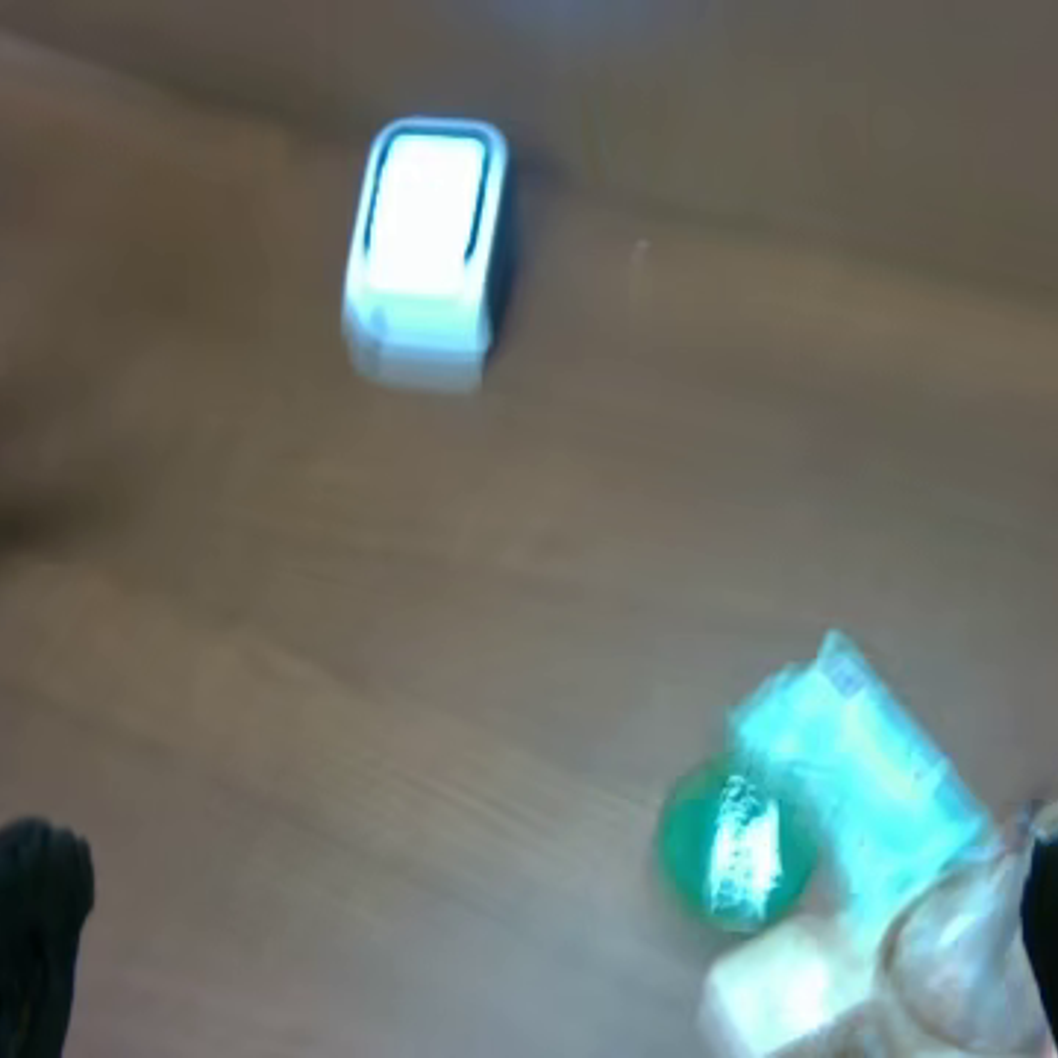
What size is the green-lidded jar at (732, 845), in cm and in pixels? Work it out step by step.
Actual span ≈ 6.4 cm
Opposite edges: (666, 806), (804, 889)
Span in the image = √((804 − 666)² + (889 − 806)²) = 161 px
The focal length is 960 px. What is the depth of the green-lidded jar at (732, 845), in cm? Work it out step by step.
Depth = focal length × actual span / span in the image = 960 × 6.4 / 161 = 38.2 cm
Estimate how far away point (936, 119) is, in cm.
52.1
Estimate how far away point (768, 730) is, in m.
0.477
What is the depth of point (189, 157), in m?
0.748
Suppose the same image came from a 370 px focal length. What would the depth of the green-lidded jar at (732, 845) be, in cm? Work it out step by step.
Depth = focal length × actual span / span in the image = 370 × 6.4 / 161 = 14.7 cm
